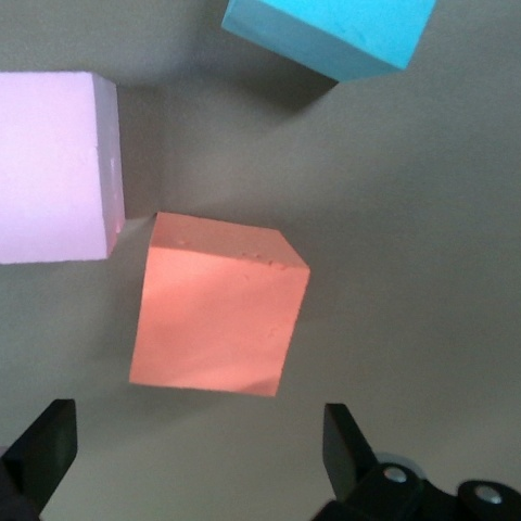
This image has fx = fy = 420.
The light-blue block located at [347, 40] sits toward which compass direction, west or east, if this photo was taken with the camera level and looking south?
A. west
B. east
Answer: A.
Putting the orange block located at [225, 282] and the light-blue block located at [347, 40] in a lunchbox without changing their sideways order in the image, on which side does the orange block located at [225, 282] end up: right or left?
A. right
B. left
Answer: B.
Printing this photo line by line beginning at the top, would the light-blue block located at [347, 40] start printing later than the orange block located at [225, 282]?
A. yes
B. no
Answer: B.
